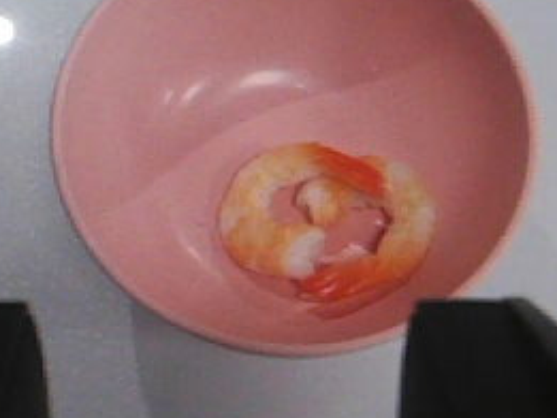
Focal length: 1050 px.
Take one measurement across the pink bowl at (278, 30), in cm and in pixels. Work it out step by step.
True span ≈ 13.2 cm
Edges: (104, 265), (479, 3)
Apparent span = sqrt((479 - 104)^2 + (265 - 3)^2) = 457 px
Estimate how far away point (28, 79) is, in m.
0.37
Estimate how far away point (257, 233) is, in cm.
32.5
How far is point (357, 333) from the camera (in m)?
0.27
